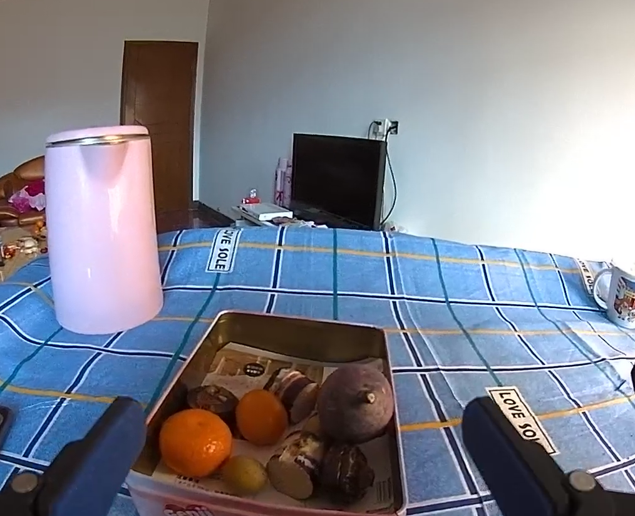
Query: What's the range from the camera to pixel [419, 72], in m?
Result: 1.65 metres
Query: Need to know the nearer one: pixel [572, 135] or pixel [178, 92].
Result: Pixel [572, 135]
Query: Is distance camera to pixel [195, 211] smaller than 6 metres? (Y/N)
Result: Y
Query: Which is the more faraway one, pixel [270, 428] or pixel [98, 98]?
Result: Pixel [98, 98]
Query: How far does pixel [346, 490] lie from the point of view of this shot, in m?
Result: 0.18 metres
